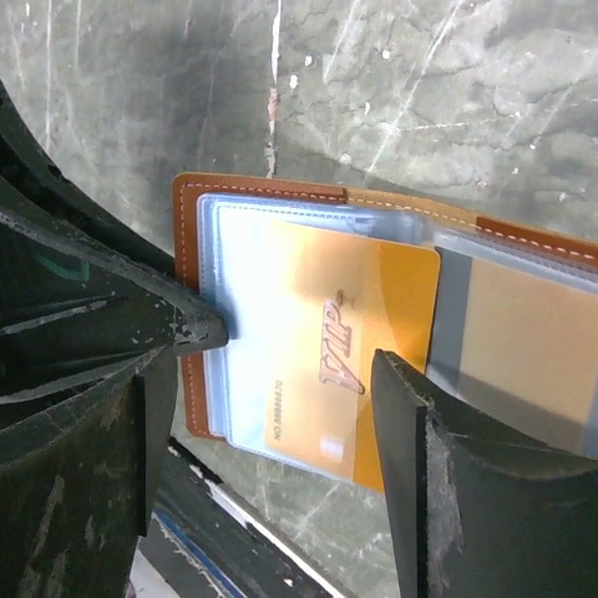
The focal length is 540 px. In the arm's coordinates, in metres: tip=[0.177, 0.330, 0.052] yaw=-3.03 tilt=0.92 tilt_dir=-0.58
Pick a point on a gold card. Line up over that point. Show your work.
Gold card: pixel (355, 285)
Going straight down, the gripper lands at: (335, 337)
Offset right in the image: about 0.006 m
Offset up in the image: about 0.017 m
Image right, in the arm's axes = (cos(yaw), sin(yaw)) = (cos(-3.03), sin(-3.03)) = (-0.994, -0.111)
Image up, in the arm's axes = (-sin(yaw), cos(yaw)) = (0.111, -0.994)
Move = offset right * image right + offset up * image up = 0.006 * (-0.994, -0.111) + 0.017 * (0.111, -0.994) = (-0.004, -0.018) m
New position = tip + move = (0.177, 0.330) + (-0.004, -0.018) = (0.173, 0.312) m
Distance to move = sqrt((-0.004)^2 + (-0.018)^2) = 0.018 m
Lined up before moving (within 0.02 m)? 0.018 < 0.02, so yes
